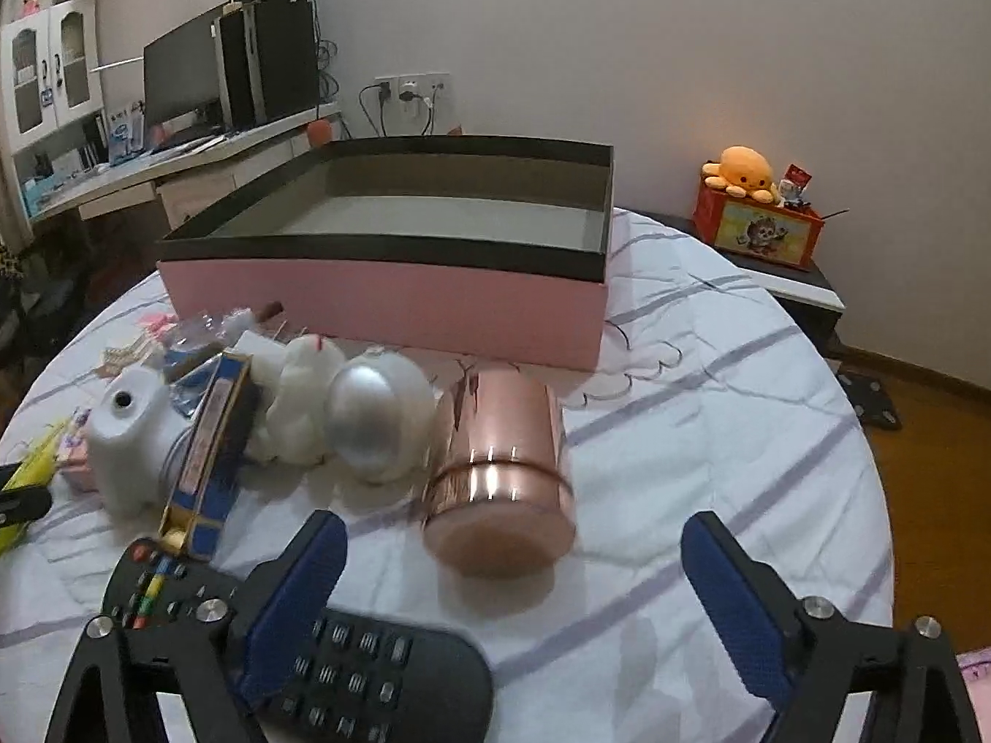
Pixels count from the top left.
Q: If the photo were cut along a vertical line running between the orange plush toy and the copper cup, which piece would hold the copper cup, the left or right one? Answer in JSON.
A: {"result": "left"}
Q: Suppose scene points in front of the lens get negative z values. Which object's z is the minimum of the two, the copper cup or the orange plush toy? Answer in JSON.
A: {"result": "the orange plush toy"}
Q: From the camera's view, the space between the orange plush toy and the copper cup lies on which side of the orange plush toy, right or left? Answer in JSON.
A: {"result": "left"}
Q: If you convert top-origin pixel y to y-up coordinates using y' = height - y, which has the larger y', the copper cup or the orange plush toy? Answer in JSON.
A: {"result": "the orange plush toy"}
Q: If told to leave out the wider object, which of the copper cup or the orange plush toy would you keep? Answer in JSON.
A: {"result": "the copper cup"}
Q: In a depth visualization where nearer surfaces are drawn brighter, which would appear brighter, the copper cup or the orange plush toy? Answer in JSON.
A: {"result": "the copper cup"}
